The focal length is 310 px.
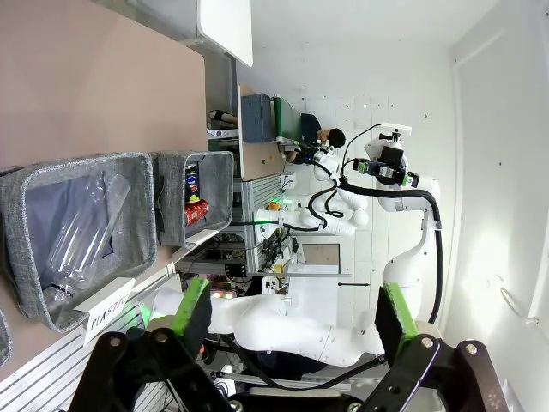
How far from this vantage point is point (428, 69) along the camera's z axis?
2.807m

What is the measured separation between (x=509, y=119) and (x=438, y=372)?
8.928ft

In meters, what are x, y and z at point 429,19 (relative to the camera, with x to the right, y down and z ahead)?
(1.431, -1.768, 2.241)

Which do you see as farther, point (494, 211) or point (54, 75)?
point (494, 211)

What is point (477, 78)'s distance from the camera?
233.3 centimetres

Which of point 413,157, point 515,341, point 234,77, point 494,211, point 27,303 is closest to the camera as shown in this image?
point 27,303

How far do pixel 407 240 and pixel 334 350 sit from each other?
275.7 cm

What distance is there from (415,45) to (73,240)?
349.0 cm

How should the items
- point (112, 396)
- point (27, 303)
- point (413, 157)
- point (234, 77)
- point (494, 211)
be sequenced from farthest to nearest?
1. point (234, 77)
2. point (413, 157)
3. point (494, 211)
4. point (27, 303)
5. point (112, 396)

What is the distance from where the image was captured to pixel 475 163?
2604 millimetres

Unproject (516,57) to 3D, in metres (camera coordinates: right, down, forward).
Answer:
(1.844, -1.169, 1.631)

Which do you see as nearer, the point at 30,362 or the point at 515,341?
the point at 30,362

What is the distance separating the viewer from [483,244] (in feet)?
8.126

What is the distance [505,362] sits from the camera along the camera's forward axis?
1.862 metres

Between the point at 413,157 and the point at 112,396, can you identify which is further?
the point at 413,157

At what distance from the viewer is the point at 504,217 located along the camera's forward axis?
2100mm

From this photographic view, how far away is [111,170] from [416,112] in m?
3.152

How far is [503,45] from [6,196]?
295.8cm

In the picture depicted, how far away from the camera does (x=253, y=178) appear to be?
2.002 metres

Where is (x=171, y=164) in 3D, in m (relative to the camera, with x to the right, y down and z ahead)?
(-0.226, -0.102, 0.657)

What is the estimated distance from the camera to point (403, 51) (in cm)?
282.5

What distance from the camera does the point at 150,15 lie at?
1.876m

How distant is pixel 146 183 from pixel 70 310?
0.264 m
